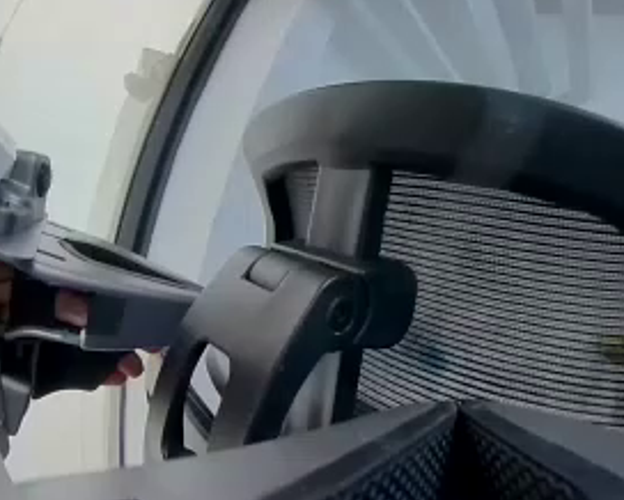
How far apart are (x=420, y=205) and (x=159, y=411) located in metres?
0.12

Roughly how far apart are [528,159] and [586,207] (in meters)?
0.02

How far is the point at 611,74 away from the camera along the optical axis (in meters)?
0.91

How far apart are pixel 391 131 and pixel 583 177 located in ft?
0.20

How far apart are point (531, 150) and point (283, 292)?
83 millimetres

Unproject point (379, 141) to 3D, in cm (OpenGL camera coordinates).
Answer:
(2.1, 3.6, -11.1)

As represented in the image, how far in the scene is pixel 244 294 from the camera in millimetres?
117

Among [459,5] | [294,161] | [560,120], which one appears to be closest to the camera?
[560,120]

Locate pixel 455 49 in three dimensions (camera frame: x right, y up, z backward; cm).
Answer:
(45.7, 73.0, -105.7)

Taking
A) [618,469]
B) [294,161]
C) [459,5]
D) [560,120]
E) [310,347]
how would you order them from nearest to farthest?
[618,469] < [560,120] < [310,347] < [294,161] < [459,5]

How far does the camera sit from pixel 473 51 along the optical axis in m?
1.02

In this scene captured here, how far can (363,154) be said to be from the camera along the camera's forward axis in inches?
4.64

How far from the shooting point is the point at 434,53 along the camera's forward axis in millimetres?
1087

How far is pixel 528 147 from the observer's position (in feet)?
0.26

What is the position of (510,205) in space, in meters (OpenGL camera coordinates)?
(0.063, 0.015, -0.100)

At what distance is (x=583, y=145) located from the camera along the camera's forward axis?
70 millimetres

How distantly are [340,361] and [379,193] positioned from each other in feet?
0.20

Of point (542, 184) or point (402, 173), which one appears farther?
point (402, 173)

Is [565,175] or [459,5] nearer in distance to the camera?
[565,175]

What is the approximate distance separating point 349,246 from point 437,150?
46mm

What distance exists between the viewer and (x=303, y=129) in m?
0.14

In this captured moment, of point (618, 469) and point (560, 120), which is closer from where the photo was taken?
point (618, 469)

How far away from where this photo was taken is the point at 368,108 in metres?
0.11
